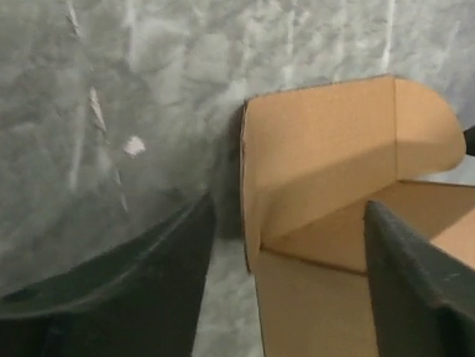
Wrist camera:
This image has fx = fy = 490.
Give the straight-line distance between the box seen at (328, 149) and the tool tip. 7.6 centimeters away.
